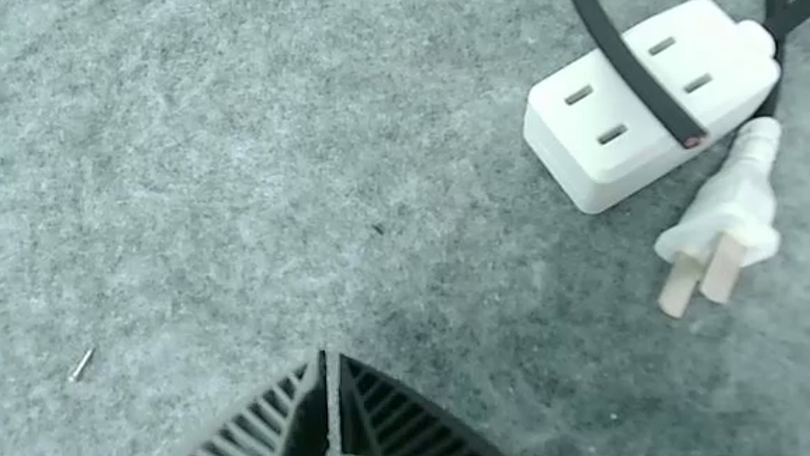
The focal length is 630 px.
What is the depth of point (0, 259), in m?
0.184
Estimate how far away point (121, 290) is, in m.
0.174
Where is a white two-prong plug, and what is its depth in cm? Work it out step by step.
Position in the image: (726, 232)
Opposite edges: (696, 197), (772, 255)
Apparent size = sqrt((772 - 696)**2 + (255 - 197)**2) = 96 px
True size ~ 2.0 cm
Depth = focal length * true size / apparent size = 630 * 2.0 / 96 = 13.1 cm
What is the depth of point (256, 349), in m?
0.162
